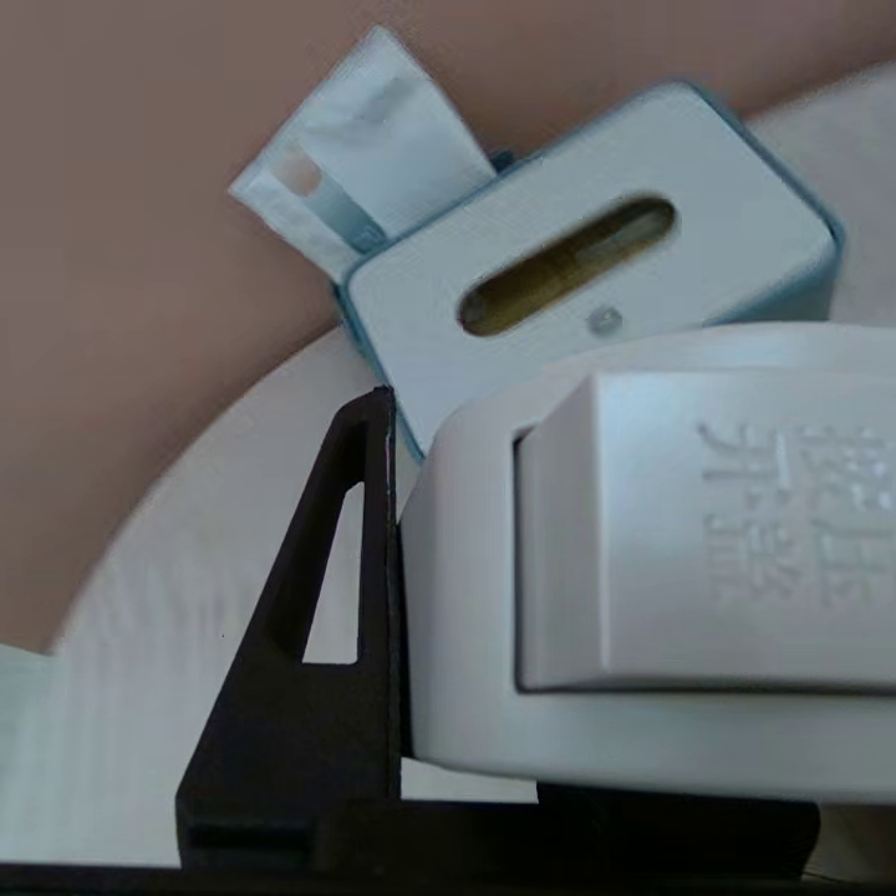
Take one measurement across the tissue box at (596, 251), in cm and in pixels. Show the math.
Real span ≈ 18.3 cm
Endpoints: (353, 334), (798, 183)
Span in pixels = sqrt((798 - 353)^2 + (334 - 183)^2) = 470 px
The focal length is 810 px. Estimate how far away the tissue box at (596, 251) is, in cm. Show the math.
Distance = focal length * real span / span in pixels = 810 * 18.3 / 470 = 31.5 cm
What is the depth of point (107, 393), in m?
0.485
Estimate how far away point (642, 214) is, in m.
0.326
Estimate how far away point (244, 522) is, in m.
0.443
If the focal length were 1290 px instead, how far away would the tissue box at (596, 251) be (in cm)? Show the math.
Distance = focal length * real span / span in pixels = 1290 * 18.3 / 470 = 50.2 cm
